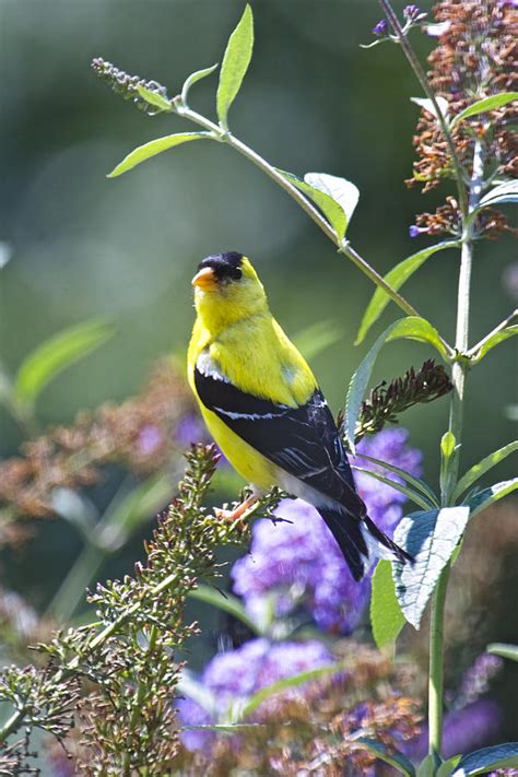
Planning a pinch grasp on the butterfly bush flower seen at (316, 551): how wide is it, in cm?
About 4.6 centimetres
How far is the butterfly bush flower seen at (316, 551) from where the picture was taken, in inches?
About 25.9 inches
